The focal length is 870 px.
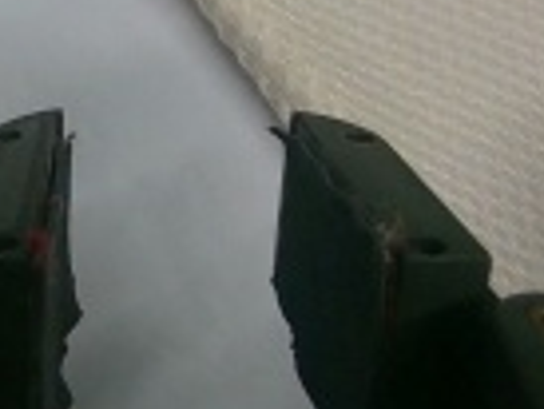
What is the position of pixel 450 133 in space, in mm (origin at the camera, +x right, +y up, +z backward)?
(31, 13, -163)

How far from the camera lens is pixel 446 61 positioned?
0.555ft

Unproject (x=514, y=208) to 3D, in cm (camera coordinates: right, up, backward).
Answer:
(4.1, 0.0, -16.1)

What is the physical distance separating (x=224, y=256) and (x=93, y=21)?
49mm

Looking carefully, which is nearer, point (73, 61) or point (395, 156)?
point (395, 156)

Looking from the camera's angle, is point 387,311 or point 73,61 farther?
point 73,61

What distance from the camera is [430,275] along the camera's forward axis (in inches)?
3.03

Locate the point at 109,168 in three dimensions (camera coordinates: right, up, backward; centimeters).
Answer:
(-2.8, 0.6, -14.3)

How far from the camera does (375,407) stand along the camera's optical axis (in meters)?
0.08

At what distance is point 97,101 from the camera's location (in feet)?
0.48

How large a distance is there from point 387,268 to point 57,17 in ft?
0.31

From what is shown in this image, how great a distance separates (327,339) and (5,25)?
90 millimetres

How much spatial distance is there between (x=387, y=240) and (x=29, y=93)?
3.36 inches

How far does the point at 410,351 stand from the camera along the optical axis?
79 millimetres

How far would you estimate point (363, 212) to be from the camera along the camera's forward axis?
83 millimetres

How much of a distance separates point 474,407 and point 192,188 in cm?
8.0

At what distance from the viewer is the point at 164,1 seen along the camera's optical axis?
0.16m

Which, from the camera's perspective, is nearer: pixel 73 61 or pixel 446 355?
pixel 446 355

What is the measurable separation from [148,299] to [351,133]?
5.3 cm

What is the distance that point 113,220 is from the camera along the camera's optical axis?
140mm

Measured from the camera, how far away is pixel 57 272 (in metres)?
0.09
